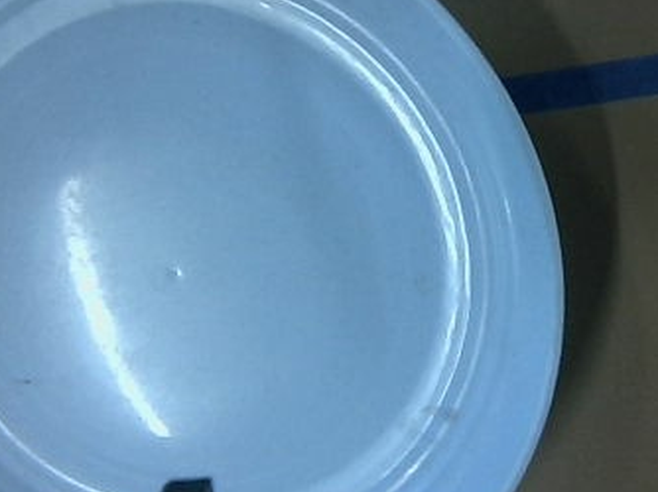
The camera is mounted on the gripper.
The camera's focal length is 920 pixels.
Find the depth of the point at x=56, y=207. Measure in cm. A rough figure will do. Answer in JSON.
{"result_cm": 25}
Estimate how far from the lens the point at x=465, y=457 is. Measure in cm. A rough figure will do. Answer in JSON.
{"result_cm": 23}
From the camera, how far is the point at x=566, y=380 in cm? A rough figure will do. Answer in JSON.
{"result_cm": 24}
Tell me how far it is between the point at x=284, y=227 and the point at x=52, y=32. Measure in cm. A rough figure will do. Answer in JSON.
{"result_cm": 8}
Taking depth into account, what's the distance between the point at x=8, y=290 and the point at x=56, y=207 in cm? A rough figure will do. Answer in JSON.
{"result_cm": 3}
